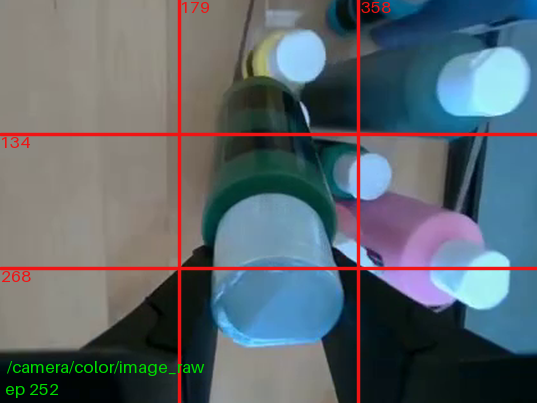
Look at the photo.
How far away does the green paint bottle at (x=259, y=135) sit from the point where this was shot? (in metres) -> roughly 0.114 m
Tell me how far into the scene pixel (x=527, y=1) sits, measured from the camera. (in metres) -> roughly 0.206 m
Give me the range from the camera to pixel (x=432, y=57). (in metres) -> roughly 0.198 m
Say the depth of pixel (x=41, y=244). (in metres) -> roughly 0.291 m
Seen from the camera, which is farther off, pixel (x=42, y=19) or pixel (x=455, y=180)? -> pixel (x=455, y=180)
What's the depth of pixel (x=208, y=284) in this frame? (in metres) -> roughly 0.083 m
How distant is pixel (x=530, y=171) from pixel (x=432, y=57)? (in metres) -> roughly 0.278 m
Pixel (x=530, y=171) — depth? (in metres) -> roughly 0.414 m
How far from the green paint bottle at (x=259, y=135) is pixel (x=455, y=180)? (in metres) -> roughly 0.301 m
